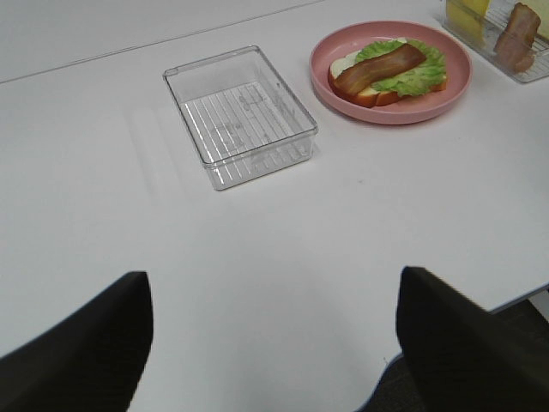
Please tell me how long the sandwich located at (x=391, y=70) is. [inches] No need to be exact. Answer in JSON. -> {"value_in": 6}
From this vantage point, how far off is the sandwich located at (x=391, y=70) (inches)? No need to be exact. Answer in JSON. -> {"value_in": 21}
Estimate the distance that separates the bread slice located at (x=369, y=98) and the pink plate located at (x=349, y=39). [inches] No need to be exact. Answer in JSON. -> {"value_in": 6}
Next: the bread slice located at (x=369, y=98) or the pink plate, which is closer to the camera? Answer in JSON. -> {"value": "bread slice"}
